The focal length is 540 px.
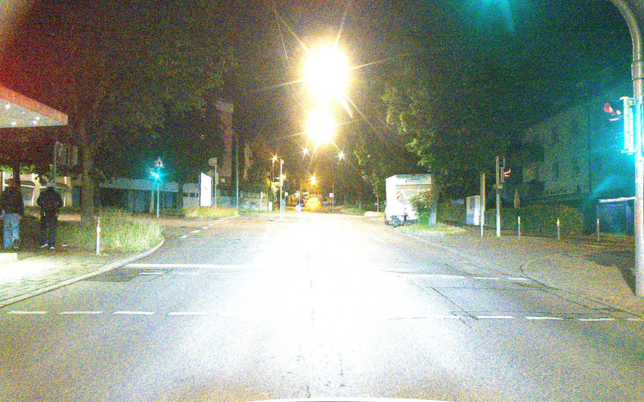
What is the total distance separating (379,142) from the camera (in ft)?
139

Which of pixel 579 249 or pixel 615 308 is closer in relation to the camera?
pixel 615 308

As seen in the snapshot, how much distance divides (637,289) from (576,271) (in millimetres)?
2746

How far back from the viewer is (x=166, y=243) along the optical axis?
60.9 ft

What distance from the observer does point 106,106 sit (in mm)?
18845

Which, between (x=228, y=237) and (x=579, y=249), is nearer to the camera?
(x=579, y=249)

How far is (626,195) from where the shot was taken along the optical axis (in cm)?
3184

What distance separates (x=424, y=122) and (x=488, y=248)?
13.5 m

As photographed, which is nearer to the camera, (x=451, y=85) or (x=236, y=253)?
(x=236, y=253)

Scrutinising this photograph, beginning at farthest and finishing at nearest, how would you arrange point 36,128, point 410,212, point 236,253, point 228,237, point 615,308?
point 410,212
point 228,237
point 236,253
point 36,128
point 615,308

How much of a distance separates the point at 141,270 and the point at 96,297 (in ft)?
10.4

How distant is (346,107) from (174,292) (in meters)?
37.5

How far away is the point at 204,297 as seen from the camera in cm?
857

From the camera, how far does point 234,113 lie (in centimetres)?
7362

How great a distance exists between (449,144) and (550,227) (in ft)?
21.2

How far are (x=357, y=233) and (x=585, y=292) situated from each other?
1762 cm

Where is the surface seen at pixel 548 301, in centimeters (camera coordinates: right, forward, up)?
(356, 871, -160)

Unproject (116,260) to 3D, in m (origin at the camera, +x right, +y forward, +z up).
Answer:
(-4.97, 12.77, -1.40)

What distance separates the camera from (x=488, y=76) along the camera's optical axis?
24.4 meters

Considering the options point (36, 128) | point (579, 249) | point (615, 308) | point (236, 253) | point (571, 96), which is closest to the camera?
point (615, 308)

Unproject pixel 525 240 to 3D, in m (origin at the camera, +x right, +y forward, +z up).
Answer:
(7.82, 21.38, -1.61)

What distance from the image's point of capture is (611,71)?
35517 mm

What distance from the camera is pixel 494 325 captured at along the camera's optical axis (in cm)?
691
